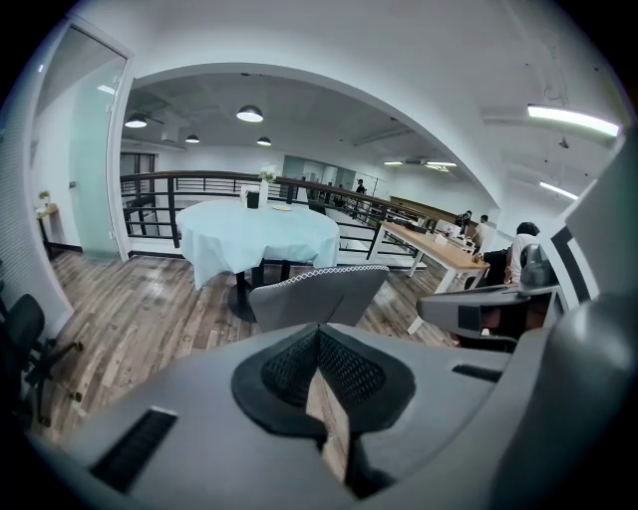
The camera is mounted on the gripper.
<question>backrest visible?</question>
<answer>yes</answer>
<question>What's the range from the camera to the spot at 379,250?</question>
<answer>2.49 m</answer>
<question>The spot at 450,185 closer than the spot at 432,253?</question>
<answer>no</answer>
